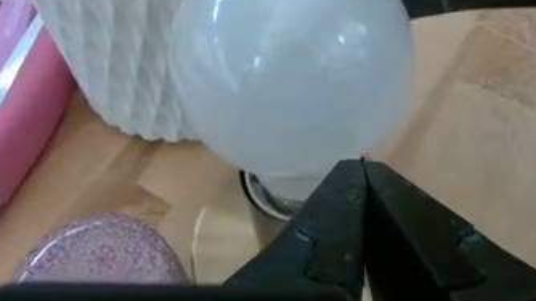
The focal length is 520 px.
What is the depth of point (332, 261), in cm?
6.4
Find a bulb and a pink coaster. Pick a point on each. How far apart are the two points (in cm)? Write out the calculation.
Bulb: pixel (292, 40), depth ≈ 10.5 cm
Pink coaster: pixel (108, 248), depth ≈ 18.9 cm
Difference across the image ≈ 9.6 cm
Depth difference = 18.9 - 10.5 = 8.4 cm
Straight-line distance = √(difference across the image² + depth difference²) = √(9.6² + 8.4²) = 12.8 cm
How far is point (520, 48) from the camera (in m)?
0.29
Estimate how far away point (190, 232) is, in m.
0.23
